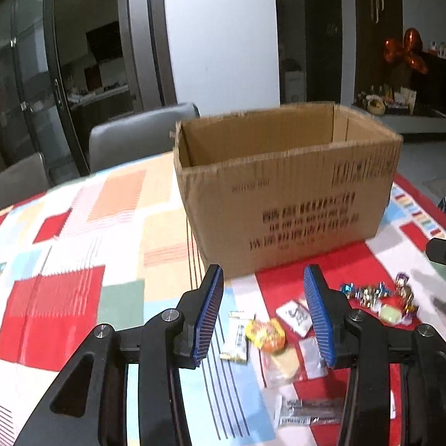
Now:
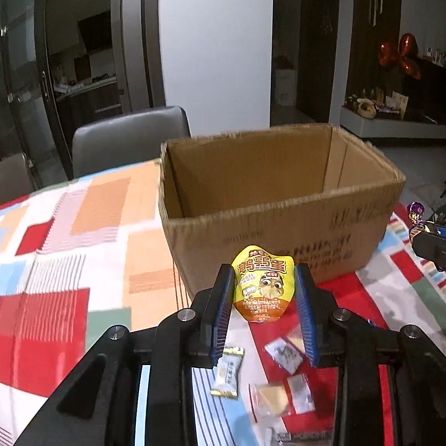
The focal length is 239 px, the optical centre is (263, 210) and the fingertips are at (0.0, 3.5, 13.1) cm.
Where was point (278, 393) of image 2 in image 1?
[289, 357]
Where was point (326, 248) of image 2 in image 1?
[332, 207]
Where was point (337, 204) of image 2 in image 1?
[337, 157]
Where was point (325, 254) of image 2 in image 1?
[331, 214]
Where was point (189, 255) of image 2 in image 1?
[201, 205]
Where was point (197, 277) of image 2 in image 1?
[208, 232]
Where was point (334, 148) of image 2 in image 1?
[337, 124]
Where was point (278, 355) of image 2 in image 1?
[290, 318]
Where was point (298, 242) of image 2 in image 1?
[303, 198]
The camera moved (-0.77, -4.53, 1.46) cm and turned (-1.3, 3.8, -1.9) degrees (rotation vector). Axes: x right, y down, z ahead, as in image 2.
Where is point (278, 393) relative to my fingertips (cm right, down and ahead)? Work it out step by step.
Same point in image 1: (289, 357)
Lens distortion: too large to triangulate
Depth ≈ 18.1 cm
Right of the camera ≈ 1.4 cm
Down from the camera ≈ 17.7 cm
Offset = (right, down, depth) − fingertips = (1.4, 17.7, 18.1) − (0.0, 3.5, 13.1) = (1.4, 14.2, 5.0) cm
Between the fingers? no
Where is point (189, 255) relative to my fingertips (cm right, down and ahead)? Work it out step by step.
Same point in image 1: (201, 205)
Lens distortion: small
With the camera's turn undone = (201, 205) rotated by (1.3, -3.8, 1.9) degrees = (184, 197)
Disparity in y = 197 − 255 = -58 px
Pixels from centre = 197 − 210 = -13 px
Depth = (focal length × move down − pixels from centre × move ahead) / disparity = (239 × (-4.53) − (-13) × 1.46) / (-58) = (-1082.67 − (-18.98)) / (-58) = -1063.69 / (-58) = 18.3 cm
Right of the camera ≈ -5.9 cm
Down from the camera ≈ 3.6 cm
Offset = (right, down, depth) − fingertips = (-5.9, 3.6, 18.3) − (0.0, 3.5, 13.1) = (-5.9, 0.1, 5.2) cm
Between the fingers? no
